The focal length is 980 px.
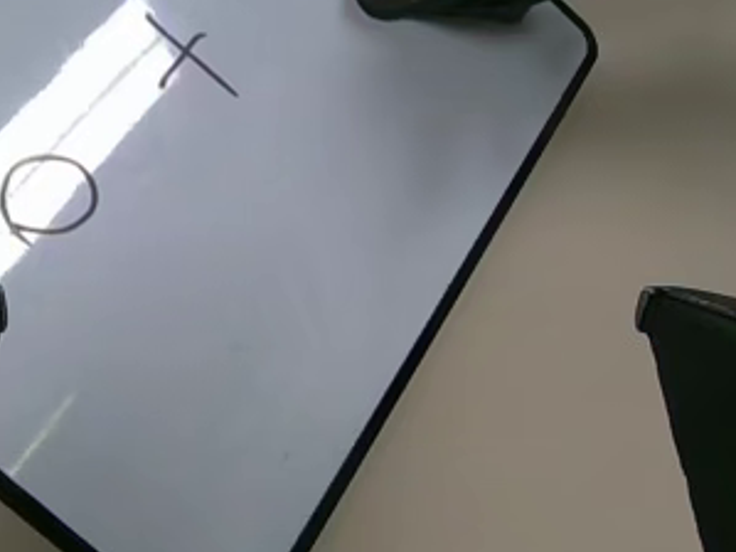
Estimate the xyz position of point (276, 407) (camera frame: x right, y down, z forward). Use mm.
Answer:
(-26, 37, 272)

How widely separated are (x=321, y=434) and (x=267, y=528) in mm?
31

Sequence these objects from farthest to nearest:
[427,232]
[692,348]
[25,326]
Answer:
1. [427,232]
2. [25,326]
3. [692,348]

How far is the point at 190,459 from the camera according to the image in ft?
0.837

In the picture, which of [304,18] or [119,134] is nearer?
[119,134]

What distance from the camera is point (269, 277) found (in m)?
0.284

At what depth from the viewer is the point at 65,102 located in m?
0.265

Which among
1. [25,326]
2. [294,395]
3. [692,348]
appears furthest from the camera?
[294,395]

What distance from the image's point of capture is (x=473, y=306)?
1.058ft

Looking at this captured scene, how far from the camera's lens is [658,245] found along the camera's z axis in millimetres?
333

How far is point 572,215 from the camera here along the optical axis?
1.132 feet

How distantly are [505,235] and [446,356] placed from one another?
0.178ft

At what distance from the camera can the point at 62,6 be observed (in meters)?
0.273

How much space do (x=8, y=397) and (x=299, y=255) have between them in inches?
3.76

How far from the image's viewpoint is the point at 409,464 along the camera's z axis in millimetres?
287

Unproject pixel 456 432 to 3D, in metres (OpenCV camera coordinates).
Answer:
(0.025, 0.045, 0.293)

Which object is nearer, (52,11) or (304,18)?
(52,11)

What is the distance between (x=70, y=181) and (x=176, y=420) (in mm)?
71

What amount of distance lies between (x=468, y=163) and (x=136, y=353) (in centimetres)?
13.8

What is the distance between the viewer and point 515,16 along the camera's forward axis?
1.214ft

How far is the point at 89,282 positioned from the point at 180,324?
0.090 ft

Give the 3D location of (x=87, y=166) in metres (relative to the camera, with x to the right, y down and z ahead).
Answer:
(-0.078, -0.030, 0.263)

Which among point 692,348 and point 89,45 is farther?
point 89,45
